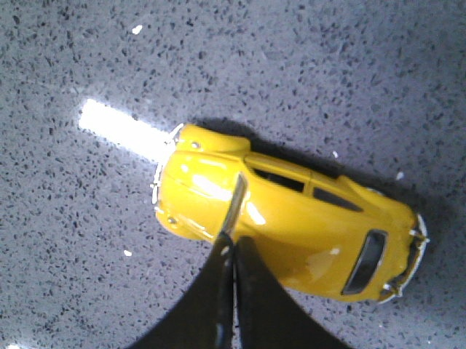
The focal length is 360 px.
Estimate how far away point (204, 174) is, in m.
0.138
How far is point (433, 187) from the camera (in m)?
0.149
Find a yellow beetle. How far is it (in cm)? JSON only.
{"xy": [332, 238], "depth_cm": 12.2}
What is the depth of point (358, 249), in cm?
12.4
